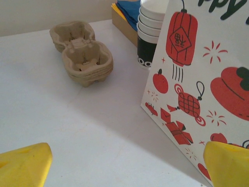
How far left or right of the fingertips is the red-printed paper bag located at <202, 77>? Right by 85 millimetres
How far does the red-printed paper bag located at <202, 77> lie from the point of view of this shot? About 170 millimetres
